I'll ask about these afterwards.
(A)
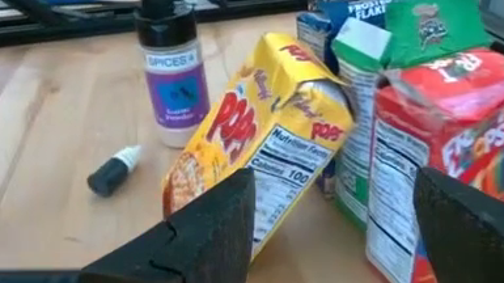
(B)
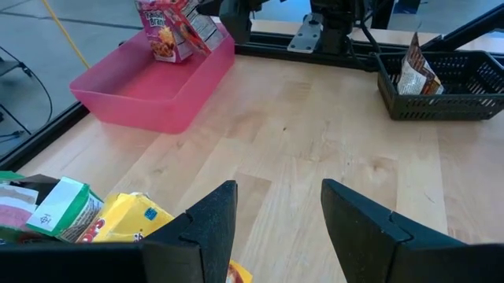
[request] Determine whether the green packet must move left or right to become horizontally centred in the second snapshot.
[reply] Right.
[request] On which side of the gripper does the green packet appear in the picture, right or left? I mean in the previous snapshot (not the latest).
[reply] Right.
